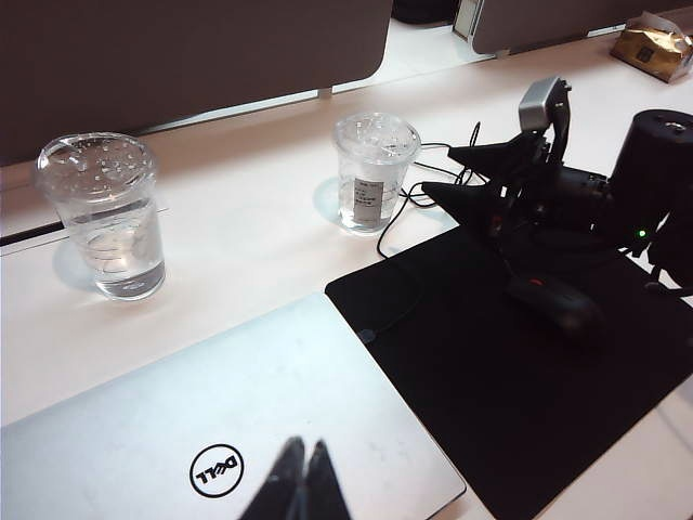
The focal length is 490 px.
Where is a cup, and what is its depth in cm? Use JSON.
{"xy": [94, 176], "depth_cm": 40.4}
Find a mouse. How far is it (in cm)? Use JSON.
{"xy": [549, 297], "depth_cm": 52.8}
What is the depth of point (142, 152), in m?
0.430
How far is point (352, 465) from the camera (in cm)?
39.7
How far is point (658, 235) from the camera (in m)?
0.413
